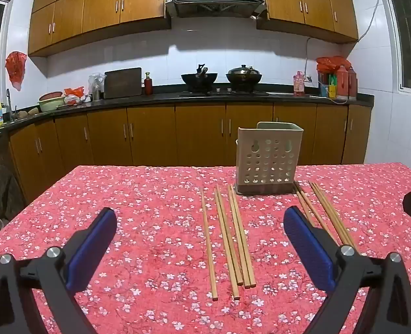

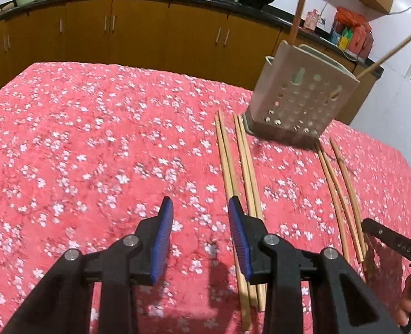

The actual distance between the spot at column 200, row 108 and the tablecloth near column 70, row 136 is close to 0.20 m.
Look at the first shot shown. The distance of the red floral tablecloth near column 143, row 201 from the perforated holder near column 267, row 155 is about 0.27 m.
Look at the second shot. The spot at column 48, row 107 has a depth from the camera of 0.23 m.
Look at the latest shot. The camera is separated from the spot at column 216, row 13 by 1.00 m.
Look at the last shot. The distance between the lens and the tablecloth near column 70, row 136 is 0.21 m.
